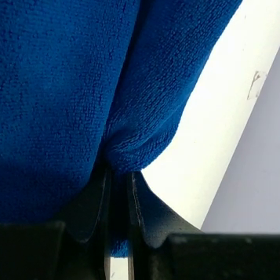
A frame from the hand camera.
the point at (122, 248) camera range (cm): 12.7
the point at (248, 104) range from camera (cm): 50.7
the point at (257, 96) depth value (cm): 54.9
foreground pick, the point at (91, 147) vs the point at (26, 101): point at (26, 101)
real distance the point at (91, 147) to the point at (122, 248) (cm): 4.4
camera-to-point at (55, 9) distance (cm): 9.2
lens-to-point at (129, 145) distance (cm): 13.0
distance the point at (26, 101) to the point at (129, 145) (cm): 4.9
